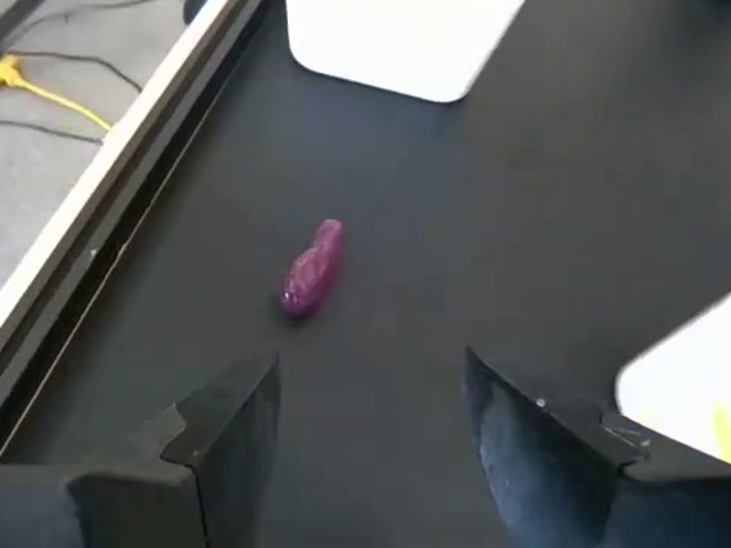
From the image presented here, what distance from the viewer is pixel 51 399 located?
0.203m

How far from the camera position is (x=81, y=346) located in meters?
0.216

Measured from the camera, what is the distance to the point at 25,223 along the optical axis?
3.643ft

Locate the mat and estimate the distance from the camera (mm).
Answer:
(363, 443), 221 mm

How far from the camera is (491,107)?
334mm

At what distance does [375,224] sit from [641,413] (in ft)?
0.520

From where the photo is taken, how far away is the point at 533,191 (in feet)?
1.003

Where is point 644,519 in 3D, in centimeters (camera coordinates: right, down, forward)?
(3.0, 2.7, 5.5)

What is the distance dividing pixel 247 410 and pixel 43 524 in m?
0.041

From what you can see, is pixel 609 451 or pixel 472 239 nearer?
pixel 609 451

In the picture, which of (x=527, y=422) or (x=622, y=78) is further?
(x=622, y=78)

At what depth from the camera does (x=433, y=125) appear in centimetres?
31.7

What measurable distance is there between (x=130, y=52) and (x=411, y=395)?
5.088 feet

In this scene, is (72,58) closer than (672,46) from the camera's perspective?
No

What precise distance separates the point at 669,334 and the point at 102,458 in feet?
0.959

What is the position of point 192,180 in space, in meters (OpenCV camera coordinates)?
(-0.096, -0.052, 0.266)

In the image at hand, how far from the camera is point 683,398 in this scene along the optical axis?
213 mm

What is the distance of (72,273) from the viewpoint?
0.711ft
